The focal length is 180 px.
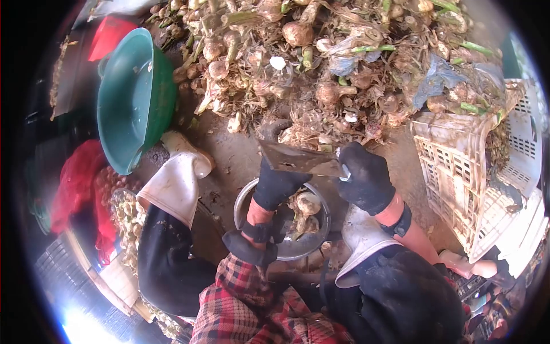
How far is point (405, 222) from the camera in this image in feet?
0.744

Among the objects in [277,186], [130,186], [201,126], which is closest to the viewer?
[277,186]

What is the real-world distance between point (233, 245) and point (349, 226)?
0.295 metres

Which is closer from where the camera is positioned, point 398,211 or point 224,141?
point 398,211

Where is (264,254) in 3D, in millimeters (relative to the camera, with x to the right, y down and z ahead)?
(-38, 129, 274)

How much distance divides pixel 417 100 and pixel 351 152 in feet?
0.650

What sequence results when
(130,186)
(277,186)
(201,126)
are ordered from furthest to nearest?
1. (130,186)
2. (201,126)
3. (277,186)

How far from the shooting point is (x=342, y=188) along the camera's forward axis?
25.3cm

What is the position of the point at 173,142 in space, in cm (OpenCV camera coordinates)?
(-37.2, -11.6, 48.4)

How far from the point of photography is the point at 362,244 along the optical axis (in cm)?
28.4

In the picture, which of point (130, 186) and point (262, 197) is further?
point (130, 186)

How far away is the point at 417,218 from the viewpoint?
0.503 m

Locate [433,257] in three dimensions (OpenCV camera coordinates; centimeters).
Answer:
(27.3, 14.9, 21.6)

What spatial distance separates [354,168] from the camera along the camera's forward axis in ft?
0.736

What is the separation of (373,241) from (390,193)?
9.6 cm

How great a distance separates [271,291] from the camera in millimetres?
294

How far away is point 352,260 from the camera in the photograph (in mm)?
274

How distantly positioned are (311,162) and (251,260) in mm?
181

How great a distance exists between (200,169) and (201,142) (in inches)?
4.26

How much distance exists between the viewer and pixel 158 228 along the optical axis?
0.295 meters

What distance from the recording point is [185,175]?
42.2cm

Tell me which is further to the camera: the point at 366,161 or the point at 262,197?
the point at 262,197

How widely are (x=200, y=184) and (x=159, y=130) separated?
9.92 inches
